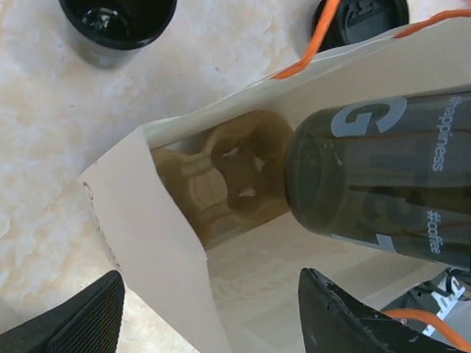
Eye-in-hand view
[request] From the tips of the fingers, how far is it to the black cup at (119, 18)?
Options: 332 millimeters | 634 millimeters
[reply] 332 millimeters
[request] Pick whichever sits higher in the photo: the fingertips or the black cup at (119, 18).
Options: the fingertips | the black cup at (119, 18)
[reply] the black cup at (119, 18)
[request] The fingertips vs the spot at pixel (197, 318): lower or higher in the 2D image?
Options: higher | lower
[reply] higher
